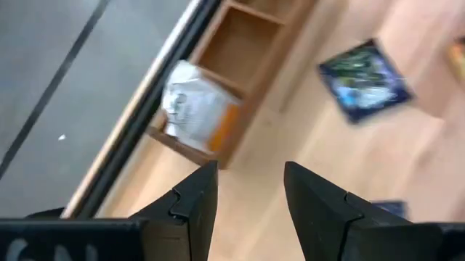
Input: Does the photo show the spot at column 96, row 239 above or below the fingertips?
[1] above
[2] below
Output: [2]
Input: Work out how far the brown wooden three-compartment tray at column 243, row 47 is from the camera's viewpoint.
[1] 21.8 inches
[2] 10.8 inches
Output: [2]
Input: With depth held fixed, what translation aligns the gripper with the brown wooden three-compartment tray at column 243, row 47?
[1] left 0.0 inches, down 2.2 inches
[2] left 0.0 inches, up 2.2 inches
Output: [2]
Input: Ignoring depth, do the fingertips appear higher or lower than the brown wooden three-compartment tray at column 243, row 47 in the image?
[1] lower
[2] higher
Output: [1]
